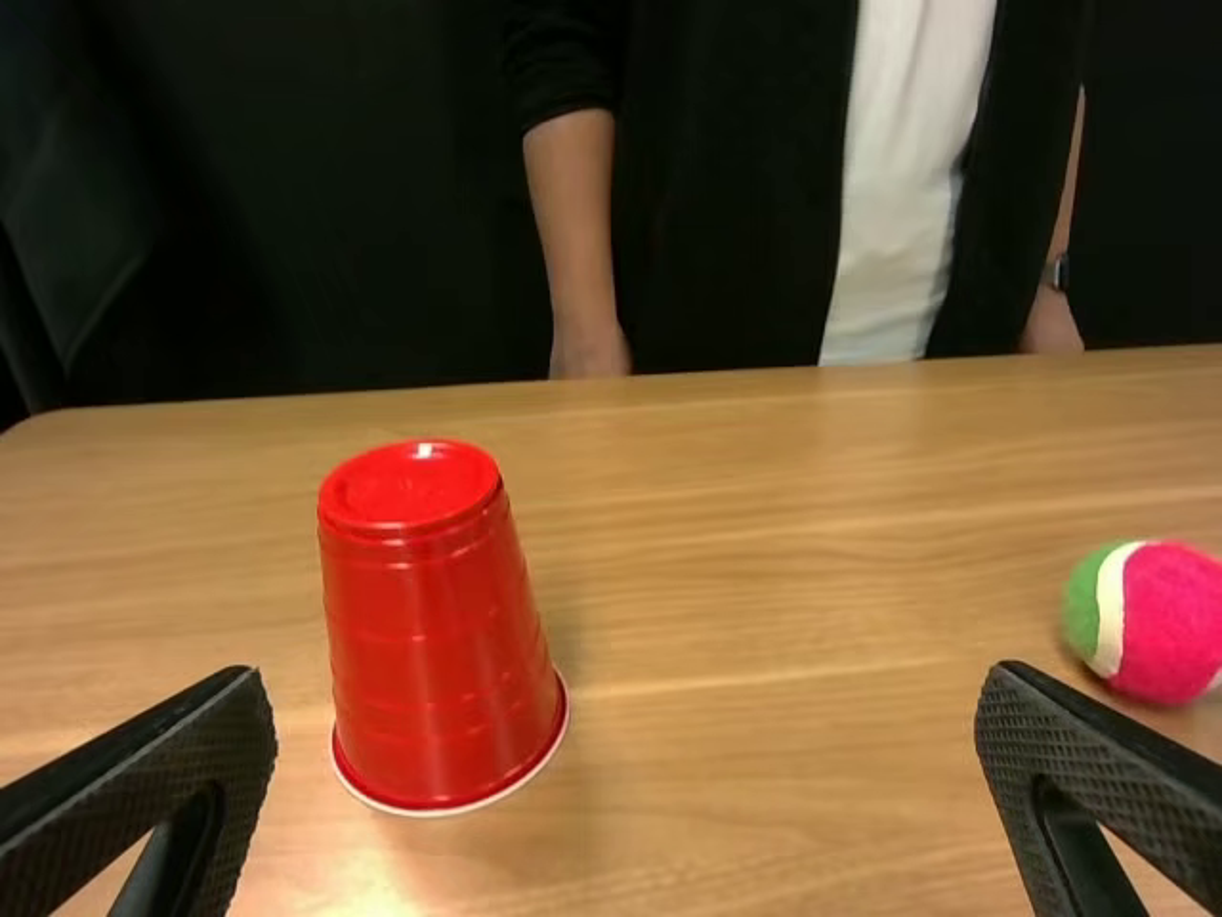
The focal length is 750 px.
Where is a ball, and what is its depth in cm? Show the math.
Pixel: (1142, 600)
Edge pixels: (1141, 541), (1141, 698)
Size in the image = 698 - 541 = 157 px
Actual size ≈ 6.2 cm
Depth = focal length * actual size / size in the image = 750 * 6.2 / 157 = 29.6 cm
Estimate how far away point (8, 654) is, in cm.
34.6
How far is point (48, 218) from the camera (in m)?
0.580
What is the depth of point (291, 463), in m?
0.509
